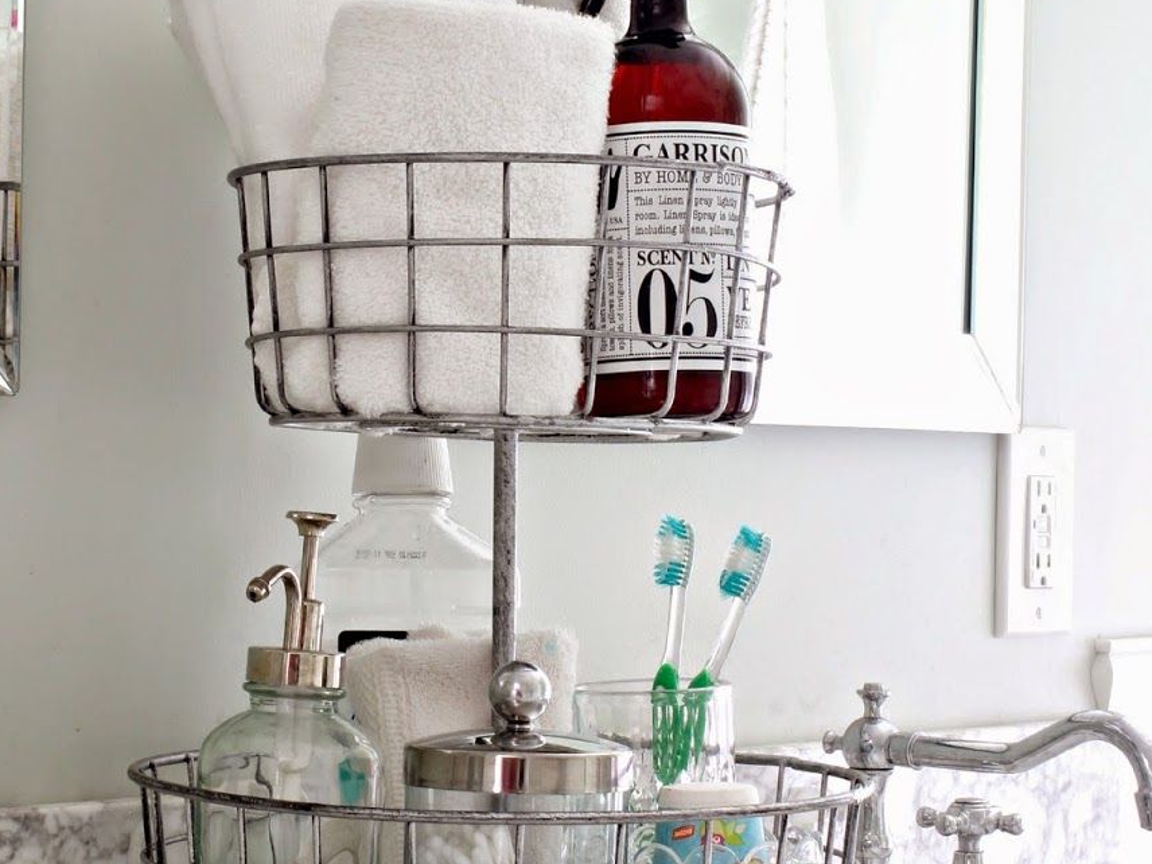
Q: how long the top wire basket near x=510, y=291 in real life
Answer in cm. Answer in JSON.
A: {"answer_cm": 21}
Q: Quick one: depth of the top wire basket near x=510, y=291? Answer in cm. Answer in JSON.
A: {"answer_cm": 140}
